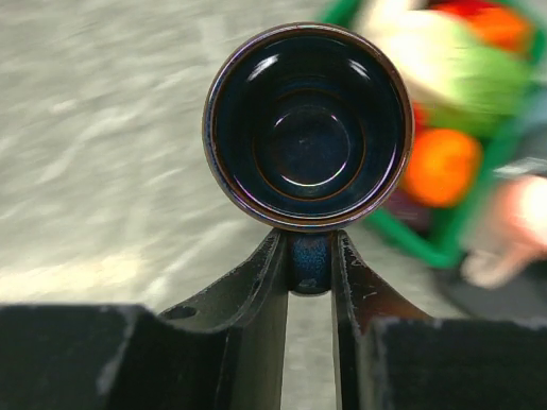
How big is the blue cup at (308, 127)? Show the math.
Real size ≈ 6.1 cm
Edges: (308, 23), (308, 232)
Size in pixels = 232 - 23 = 209 px
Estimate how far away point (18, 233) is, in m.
0.333
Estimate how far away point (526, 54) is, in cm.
53.8
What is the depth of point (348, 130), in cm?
15.0
